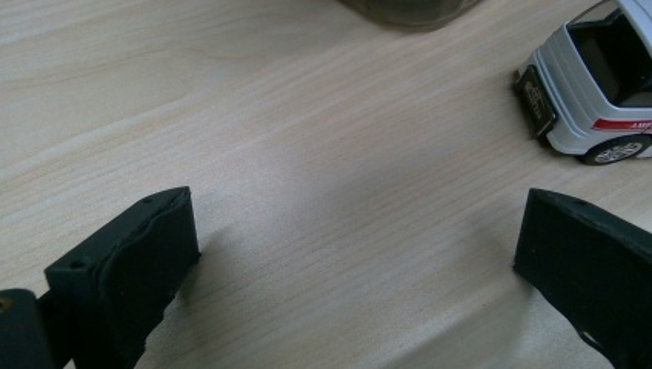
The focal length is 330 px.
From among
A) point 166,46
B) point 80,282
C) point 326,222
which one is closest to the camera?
point 80,282

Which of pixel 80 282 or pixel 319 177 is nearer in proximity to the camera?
pixel 80 282

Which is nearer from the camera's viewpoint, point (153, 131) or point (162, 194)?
point (162, 194)

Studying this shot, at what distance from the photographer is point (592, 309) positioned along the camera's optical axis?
0.220 ft

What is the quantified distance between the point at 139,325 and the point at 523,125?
0.130 metres

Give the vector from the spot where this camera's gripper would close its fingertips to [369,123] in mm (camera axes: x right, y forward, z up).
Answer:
(6, 6, 29)

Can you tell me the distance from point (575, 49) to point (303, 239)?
9.8cm

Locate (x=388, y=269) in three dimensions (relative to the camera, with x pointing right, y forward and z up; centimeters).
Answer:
(1.8, 9.8, -2.5)

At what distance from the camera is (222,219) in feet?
0.342

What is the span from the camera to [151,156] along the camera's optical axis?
114mm

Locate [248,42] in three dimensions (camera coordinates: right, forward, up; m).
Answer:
(-0.032, 0.136, 0.058)

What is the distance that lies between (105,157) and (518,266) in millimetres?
136

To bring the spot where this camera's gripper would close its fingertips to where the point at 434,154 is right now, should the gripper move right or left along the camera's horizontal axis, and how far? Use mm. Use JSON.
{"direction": "right", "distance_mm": 27}

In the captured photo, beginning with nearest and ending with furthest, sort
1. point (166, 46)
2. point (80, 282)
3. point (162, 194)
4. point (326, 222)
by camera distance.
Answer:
1. point (80, 282)
2. point (162, 194)
3. point (326, 222)
4. point (166, 46)

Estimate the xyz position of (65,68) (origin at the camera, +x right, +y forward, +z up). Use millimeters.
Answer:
(-101, 129, 45)

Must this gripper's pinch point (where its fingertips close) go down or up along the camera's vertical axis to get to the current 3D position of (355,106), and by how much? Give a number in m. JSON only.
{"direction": "up", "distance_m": 0.036}

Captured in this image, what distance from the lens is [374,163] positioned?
0.369 feet

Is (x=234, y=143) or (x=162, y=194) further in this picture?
(x=234, y=143)

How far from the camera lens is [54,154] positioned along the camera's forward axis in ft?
0.371

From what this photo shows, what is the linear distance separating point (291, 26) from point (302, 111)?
0.145 feet

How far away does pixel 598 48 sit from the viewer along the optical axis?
9.5 centimetres

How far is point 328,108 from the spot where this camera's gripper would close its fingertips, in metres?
0.038

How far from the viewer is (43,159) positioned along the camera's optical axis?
0.369 feet

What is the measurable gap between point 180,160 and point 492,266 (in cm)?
10.5

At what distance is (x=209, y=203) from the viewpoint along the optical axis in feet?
0.349

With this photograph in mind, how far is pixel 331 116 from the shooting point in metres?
0.121

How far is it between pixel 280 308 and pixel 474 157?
80 millimetres
